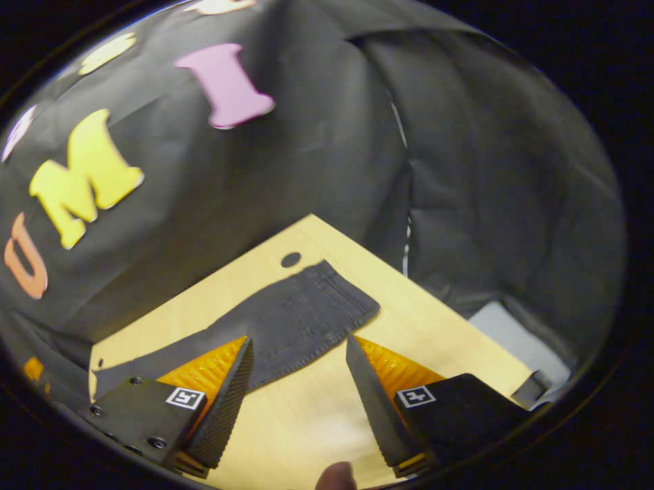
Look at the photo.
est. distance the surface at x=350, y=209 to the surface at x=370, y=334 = 47.9 centimeters
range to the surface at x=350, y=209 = 69.6 centimeters
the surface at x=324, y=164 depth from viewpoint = 58.2 centimeters
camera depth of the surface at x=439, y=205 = 77.2 centimeters
